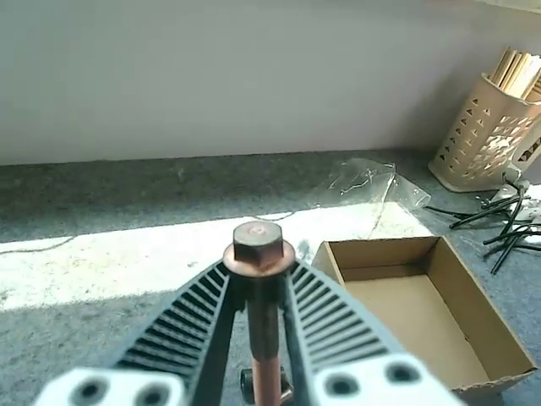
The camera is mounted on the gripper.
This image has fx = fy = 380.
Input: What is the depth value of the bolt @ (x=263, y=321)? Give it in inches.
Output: 4.5 inches
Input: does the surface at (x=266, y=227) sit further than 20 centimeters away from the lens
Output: no
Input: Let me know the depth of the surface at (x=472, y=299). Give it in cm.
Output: 37.7 centimeters
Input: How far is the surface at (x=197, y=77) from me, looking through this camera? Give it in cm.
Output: 44.6 centimeters
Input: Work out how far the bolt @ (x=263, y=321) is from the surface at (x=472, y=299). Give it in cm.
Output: 33.8 centimeters
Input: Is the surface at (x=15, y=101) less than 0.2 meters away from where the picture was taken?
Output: no
